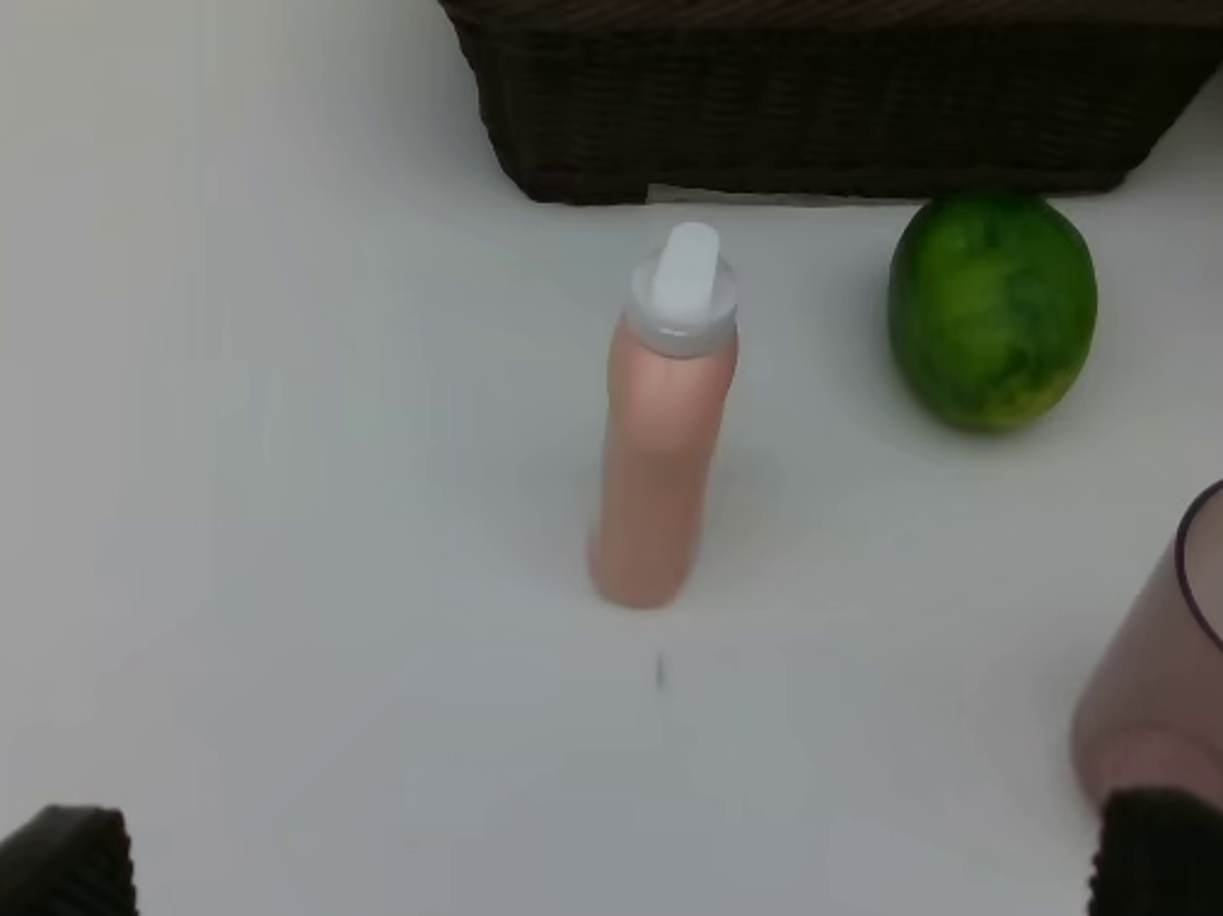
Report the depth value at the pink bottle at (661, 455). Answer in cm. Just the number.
37.4
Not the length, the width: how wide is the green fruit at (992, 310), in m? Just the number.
0.062
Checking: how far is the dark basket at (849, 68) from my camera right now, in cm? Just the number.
48.0
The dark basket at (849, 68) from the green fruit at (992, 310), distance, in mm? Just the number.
98
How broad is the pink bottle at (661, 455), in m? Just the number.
0.029
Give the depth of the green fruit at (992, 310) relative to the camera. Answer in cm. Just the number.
44.2
